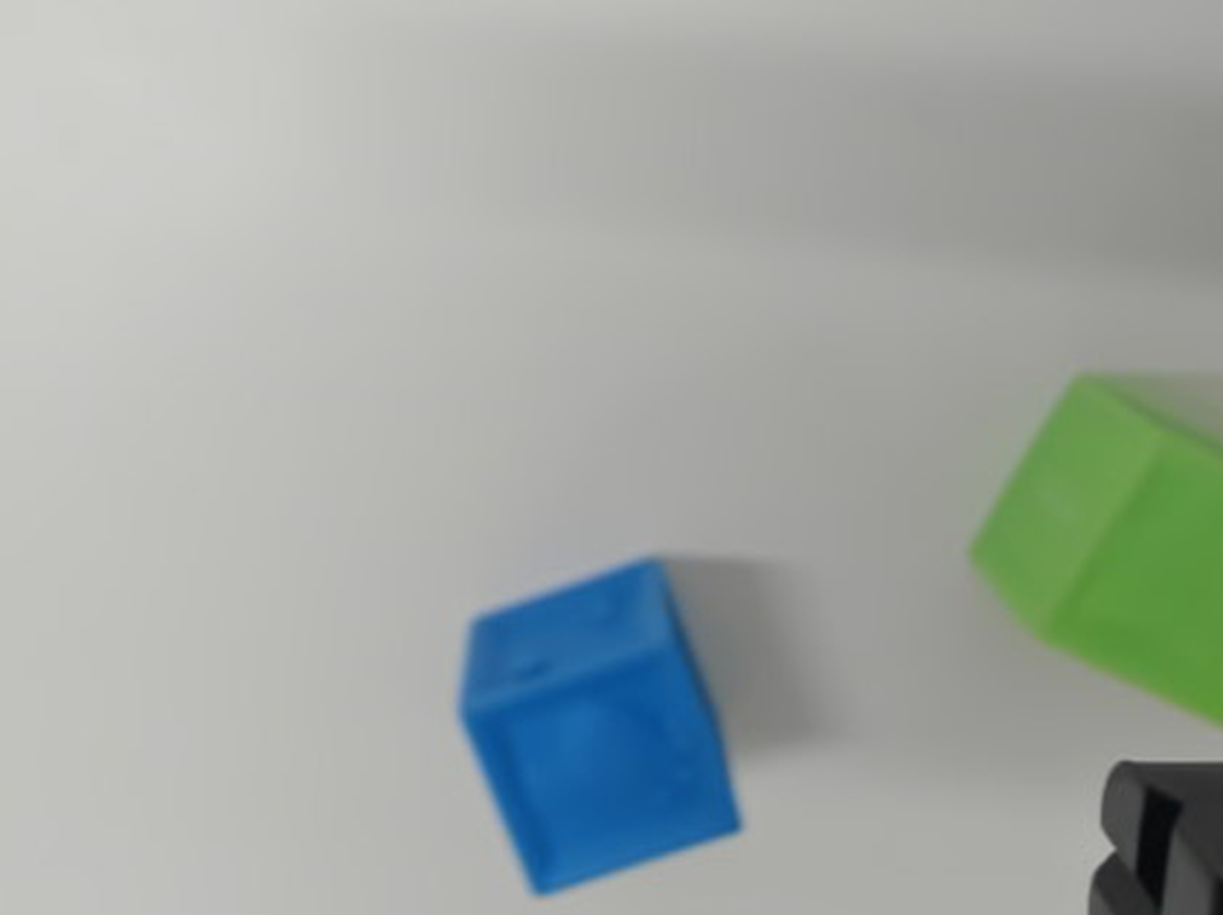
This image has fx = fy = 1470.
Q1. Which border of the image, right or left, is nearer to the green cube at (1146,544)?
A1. Right

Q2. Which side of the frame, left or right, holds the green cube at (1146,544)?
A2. Right

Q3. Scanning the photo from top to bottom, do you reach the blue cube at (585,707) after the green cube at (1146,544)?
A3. Yes

